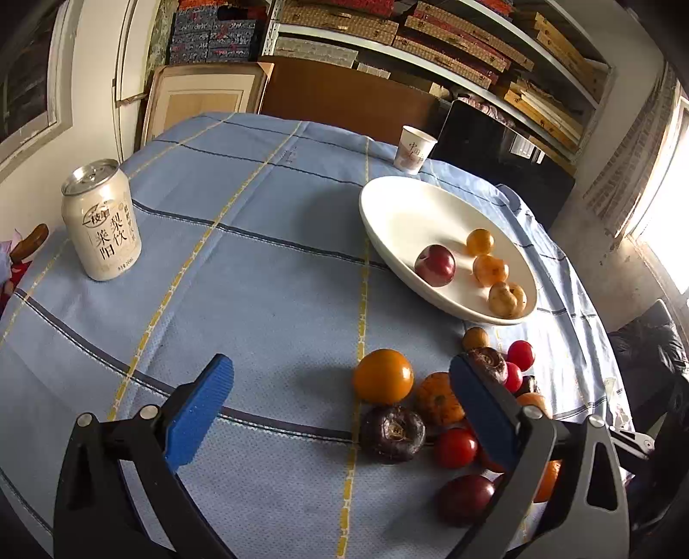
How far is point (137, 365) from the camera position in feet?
0.448

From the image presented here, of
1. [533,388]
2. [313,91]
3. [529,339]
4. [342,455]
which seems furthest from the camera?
[313,91]

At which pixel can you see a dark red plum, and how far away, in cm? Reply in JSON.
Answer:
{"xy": [435, 265], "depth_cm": 23.3}

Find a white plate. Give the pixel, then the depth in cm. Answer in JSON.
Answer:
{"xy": [391, 206], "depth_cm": 33.4}

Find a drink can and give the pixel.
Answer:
(101, 219)

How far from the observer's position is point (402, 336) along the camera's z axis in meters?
0.218

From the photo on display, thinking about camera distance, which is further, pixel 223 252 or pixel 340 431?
pixel 223 252

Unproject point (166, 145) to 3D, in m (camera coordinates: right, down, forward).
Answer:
(-0.283, -0.223, 0.317)

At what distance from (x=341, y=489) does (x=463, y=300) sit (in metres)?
0.217

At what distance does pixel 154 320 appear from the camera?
0.534 ft

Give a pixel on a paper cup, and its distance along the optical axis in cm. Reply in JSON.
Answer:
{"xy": [413, 149], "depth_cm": 44.5}

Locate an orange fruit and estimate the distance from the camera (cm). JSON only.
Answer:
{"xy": [383, 376], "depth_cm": 15.6}

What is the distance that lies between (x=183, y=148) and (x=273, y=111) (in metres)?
0.960

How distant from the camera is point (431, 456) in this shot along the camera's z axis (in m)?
0.152

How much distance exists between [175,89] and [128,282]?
1.342 meters

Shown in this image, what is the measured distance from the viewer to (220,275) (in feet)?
0.682

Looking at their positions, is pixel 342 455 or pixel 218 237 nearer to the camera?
pixel 342 455

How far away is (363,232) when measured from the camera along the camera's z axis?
299mm

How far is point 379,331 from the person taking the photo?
0.706ft

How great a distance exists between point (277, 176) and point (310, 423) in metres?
0.309

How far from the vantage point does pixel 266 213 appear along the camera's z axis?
10.93 inches

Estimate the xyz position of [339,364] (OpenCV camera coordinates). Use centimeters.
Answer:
(-0.1, 5.9, 18.6)
